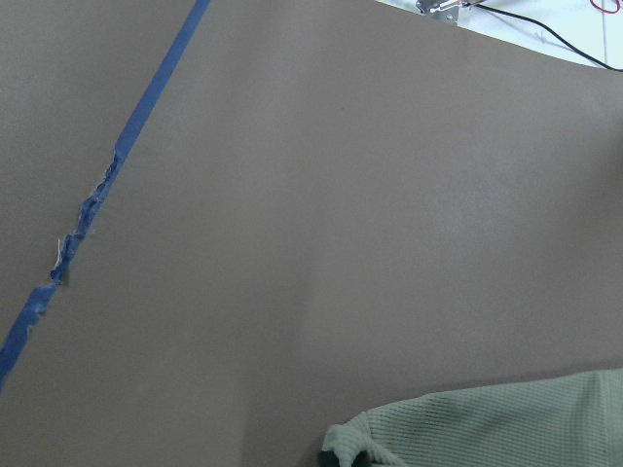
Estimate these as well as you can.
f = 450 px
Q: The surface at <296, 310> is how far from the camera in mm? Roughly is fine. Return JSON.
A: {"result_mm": 247}
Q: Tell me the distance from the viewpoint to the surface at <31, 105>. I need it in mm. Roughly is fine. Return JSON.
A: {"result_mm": 275}
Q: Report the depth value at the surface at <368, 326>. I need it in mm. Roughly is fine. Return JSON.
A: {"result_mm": 250}
